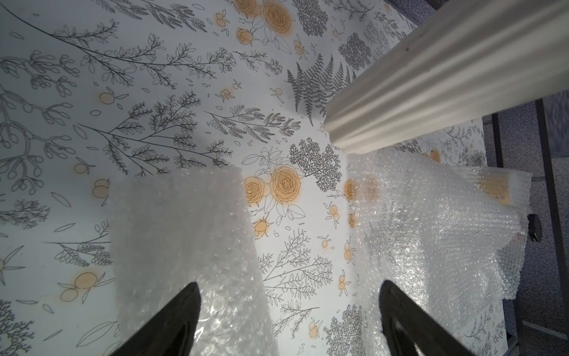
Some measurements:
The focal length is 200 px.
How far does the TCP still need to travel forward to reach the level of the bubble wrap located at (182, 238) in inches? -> 0.9
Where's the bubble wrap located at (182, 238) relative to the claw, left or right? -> left
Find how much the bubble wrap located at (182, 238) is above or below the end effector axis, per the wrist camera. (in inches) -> up by 0.3
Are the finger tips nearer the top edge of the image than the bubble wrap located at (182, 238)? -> no
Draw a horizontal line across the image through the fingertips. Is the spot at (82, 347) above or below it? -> below
